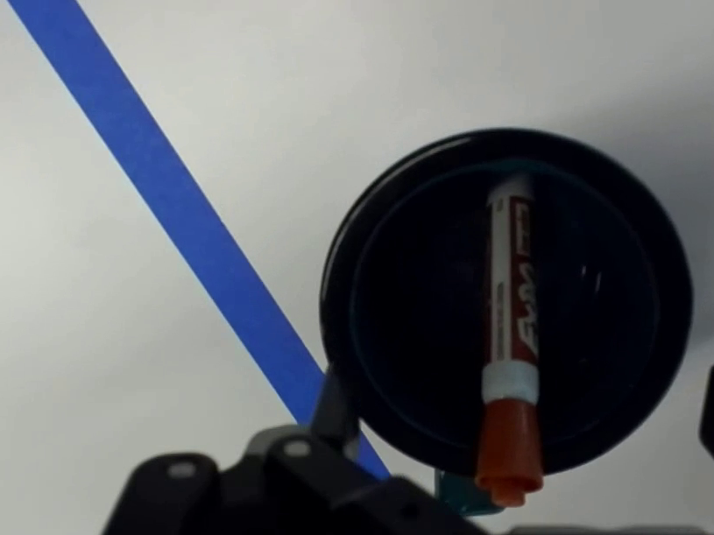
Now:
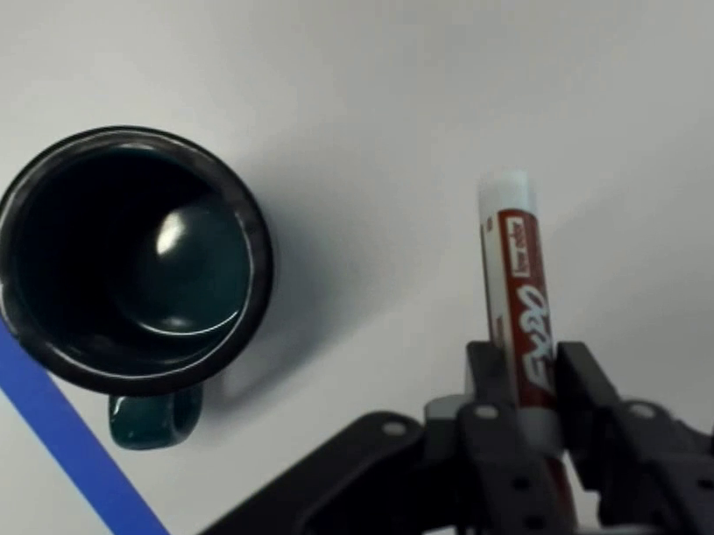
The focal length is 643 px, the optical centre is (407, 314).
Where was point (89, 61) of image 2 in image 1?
out of view
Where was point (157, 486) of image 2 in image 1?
hidden
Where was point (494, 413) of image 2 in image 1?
on the gripper
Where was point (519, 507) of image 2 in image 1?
on the gripper
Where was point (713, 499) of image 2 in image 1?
on the gripper
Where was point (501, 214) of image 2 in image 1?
moved
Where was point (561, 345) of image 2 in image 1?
on the gripper
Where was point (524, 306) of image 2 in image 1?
moved
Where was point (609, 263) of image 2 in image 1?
out of view
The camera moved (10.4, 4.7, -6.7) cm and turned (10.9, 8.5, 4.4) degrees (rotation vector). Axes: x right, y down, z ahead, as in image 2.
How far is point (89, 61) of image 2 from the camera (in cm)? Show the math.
In image 1: out of view, so can't triangulate
Estimated depth ~ 31.6 cm
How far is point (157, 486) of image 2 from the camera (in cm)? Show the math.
In image 1: hidden, so can't triangulate
Estimated depth ~ 33.9 cm
